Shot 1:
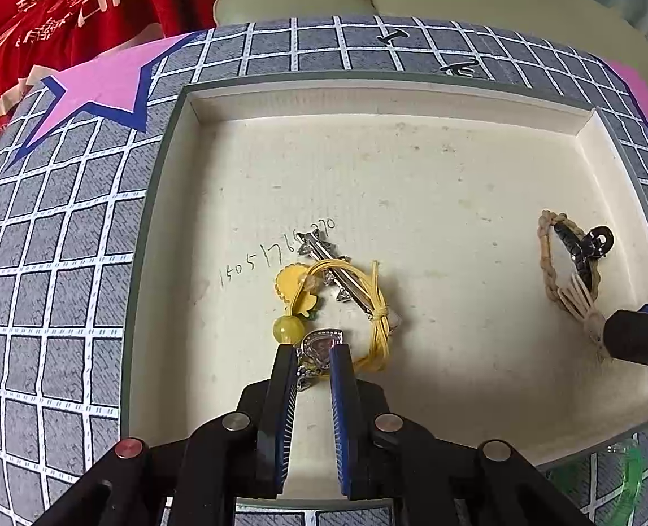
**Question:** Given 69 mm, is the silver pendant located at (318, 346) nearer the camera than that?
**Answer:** No.

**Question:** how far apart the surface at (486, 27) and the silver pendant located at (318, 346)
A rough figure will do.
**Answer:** 349 mm.

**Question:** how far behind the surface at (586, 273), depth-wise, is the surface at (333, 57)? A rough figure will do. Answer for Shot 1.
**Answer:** 84 mm.

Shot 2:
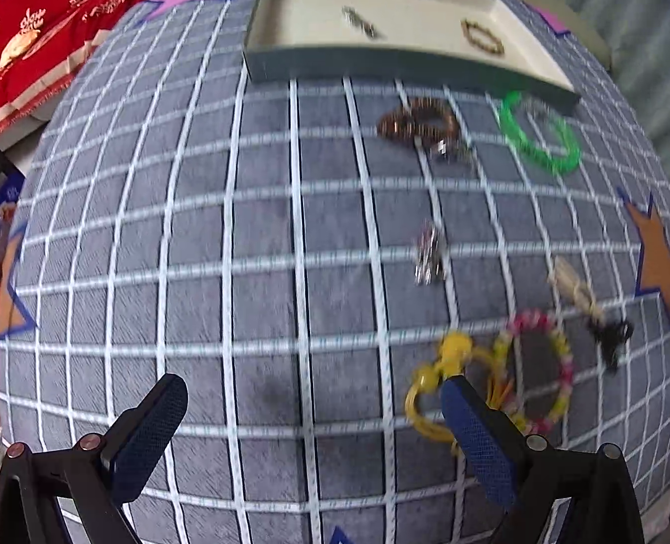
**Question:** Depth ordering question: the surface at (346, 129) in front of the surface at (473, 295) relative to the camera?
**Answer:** No.

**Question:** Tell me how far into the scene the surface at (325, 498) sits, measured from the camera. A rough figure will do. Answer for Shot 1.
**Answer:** 128 mm.

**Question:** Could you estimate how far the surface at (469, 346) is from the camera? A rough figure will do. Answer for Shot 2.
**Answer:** 143 mm.

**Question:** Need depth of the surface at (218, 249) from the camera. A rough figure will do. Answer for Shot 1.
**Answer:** 173 mm.

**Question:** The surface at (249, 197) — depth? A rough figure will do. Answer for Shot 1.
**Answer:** 184 mm.

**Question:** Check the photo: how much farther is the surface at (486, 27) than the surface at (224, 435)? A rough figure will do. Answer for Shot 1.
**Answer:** 198 mm.

